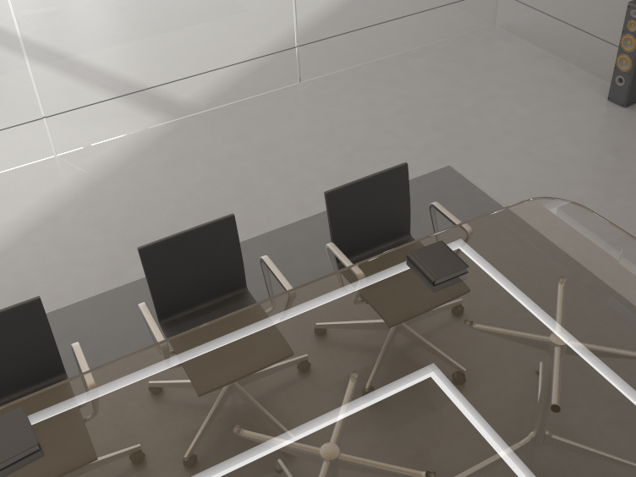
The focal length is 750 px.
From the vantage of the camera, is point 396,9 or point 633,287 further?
point 396,9

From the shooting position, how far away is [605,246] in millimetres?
2969

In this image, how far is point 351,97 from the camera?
5.46m

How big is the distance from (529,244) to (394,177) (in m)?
0.67

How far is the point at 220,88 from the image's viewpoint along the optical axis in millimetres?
5358

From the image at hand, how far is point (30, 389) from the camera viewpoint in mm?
2891

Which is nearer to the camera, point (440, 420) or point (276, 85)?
point (440, 420)

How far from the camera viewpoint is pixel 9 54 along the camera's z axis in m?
4.49

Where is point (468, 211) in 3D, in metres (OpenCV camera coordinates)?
(0.87, -0.16, 4.35)

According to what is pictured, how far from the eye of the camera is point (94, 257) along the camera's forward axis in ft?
13.7

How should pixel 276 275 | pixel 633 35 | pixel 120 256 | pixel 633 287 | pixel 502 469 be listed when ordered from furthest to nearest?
pixel 633 35 > pixel 120 256 > pixel 276 275 > pixel 633 287 > pixel 502 469

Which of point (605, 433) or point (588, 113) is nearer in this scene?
point (605, 433)

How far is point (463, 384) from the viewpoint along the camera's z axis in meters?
2.47

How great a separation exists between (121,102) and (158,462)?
3299 millimetres

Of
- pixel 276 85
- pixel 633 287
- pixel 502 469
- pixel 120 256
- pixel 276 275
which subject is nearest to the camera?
pixel 502 469

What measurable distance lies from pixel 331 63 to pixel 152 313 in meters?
2.75

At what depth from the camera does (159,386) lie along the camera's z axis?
2.51 meters

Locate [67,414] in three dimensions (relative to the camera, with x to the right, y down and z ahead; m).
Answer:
(-0.81, 0.57, 2.43)

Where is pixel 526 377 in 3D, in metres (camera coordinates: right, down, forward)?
(0.68, 0.45, 2.48)

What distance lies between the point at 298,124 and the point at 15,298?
2.23m

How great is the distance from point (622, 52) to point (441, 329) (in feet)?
10.6

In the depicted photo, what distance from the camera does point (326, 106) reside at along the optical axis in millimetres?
5370

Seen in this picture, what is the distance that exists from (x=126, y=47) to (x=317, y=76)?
60.4 inches
